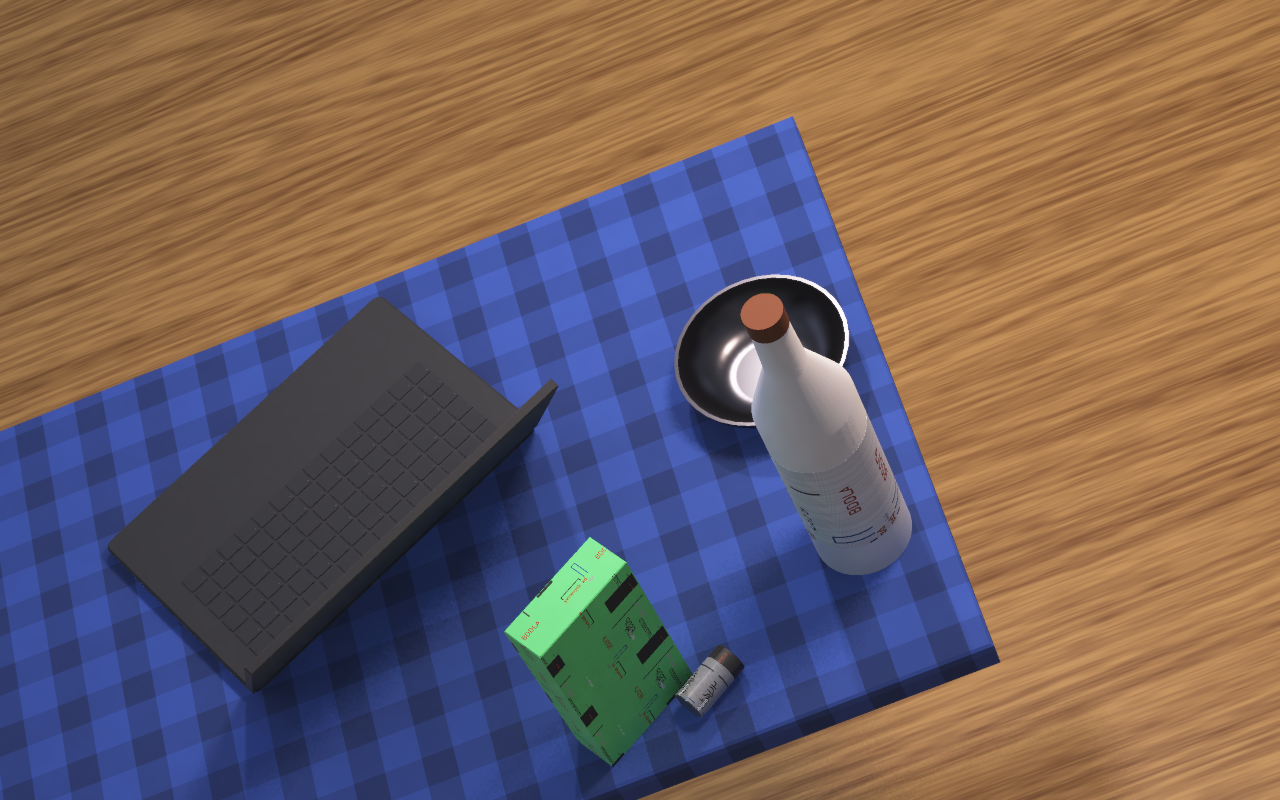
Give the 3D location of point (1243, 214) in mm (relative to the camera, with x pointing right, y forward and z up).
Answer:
(634, 3256, 195)

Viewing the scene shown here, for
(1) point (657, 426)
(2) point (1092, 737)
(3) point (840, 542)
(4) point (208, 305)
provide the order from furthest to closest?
(4) point (208, 305)
(2) point (1092, 737)
(1) point (657, 426)
(3) point (840, 542)

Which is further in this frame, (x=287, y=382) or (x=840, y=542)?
(x=287, y=382)

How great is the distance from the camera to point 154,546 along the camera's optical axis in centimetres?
252.6

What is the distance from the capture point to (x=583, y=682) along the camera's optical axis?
221.9cm

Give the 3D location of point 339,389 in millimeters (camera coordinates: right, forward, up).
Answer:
(-248, 2558, 9)

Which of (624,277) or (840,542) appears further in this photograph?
(624,277)

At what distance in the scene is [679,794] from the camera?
3.079 m

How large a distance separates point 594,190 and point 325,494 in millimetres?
1094

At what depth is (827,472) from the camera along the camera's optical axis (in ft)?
7.257

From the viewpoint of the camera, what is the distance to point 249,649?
2.443 meters

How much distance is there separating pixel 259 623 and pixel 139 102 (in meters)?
1.503

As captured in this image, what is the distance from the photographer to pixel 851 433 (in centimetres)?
219.6

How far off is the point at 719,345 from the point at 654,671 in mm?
313

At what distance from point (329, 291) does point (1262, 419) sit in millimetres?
1089

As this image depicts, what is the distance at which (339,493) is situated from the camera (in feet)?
8.198

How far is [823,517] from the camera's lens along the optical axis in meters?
2.265
